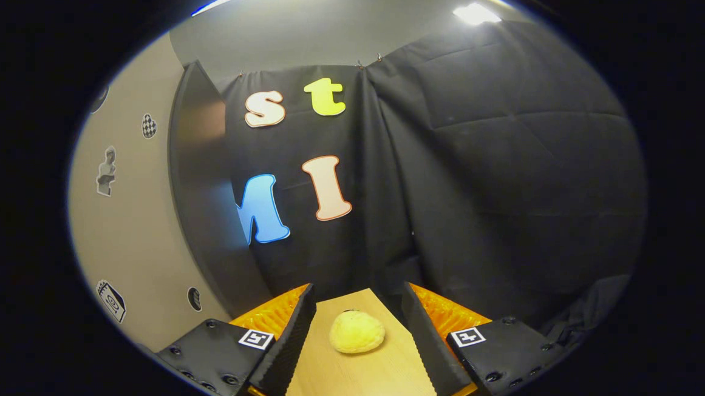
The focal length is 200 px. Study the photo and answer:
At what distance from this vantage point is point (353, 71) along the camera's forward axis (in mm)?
394

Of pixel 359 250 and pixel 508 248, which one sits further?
pixel 359 250

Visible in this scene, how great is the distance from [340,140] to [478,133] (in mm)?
265

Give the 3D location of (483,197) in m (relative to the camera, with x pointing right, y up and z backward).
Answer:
(0.210, 0.004, -0.260)

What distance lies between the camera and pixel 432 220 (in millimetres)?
342

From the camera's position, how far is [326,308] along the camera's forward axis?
310mm

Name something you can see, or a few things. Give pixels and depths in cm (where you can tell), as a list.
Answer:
- fuzzy yellow ball [357,332]: 17.5 cm
- wooden table [368,384]

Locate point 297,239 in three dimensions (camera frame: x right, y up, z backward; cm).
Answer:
(-10.7, -9.1, -35.6)

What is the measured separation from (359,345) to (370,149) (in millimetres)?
389

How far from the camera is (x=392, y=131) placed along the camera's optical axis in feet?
1.236

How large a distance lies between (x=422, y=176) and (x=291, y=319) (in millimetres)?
334

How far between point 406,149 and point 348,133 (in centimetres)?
12.7

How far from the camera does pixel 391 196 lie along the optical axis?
1.287 feet

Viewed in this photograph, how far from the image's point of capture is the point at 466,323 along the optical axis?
2.59 inches

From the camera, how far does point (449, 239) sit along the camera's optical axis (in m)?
0.320

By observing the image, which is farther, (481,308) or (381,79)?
(381,79)

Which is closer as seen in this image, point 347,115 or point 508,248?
point 508,248

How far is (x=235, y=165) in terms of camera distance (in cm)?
30.2
